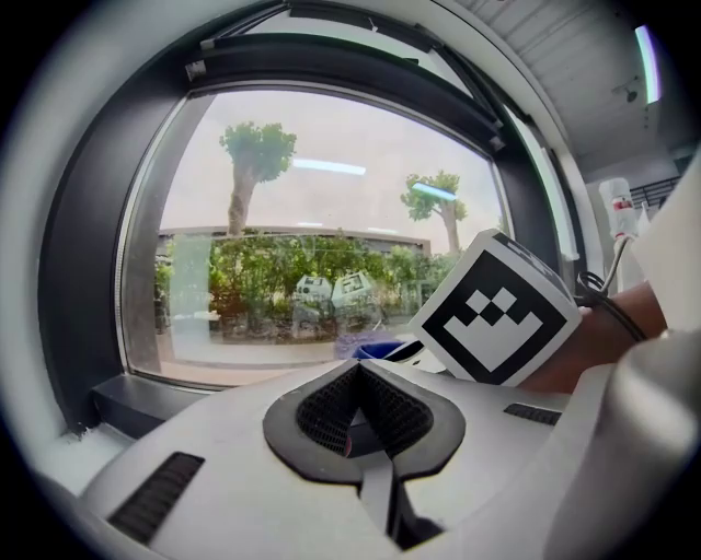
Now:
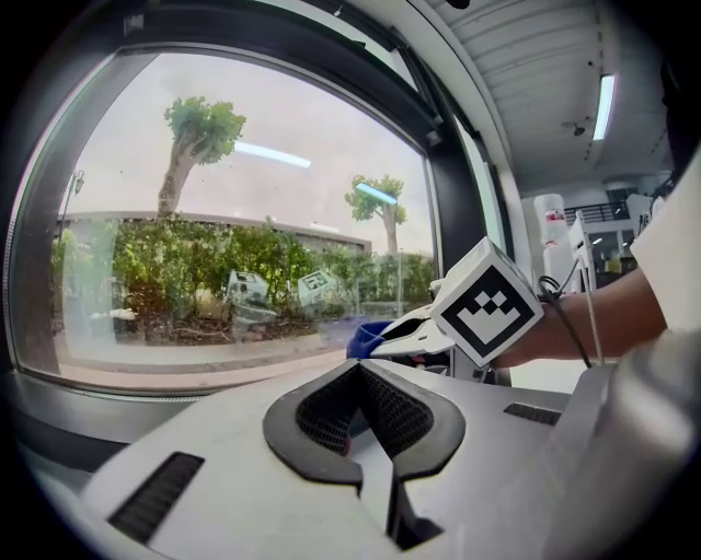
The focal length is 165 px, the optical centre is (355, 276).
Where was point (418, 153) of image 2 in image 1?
[484, 158]
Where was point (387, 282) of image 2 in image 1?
hidden
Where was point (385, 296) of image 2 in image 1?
hidden
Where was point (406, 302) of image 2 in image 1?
hidden
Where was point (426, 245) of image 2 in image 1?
hidden
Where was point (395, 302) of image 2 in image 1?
hidden
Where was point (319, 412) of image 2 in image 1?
on the gripper
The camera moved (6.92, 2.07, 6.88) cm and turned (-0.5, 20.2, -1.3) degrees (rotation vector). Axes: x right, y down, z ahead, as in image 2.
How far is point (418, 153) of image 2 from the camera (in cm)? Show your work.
In image 1: (484, 158)
Lens distortion: too large to triangulate
Estimated depth ≈ 46.1 cm
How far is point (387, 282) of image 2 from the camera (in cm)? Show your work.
In image 1: hidden, so can't triangulate
Estimated depth ≈ 36.1 cm
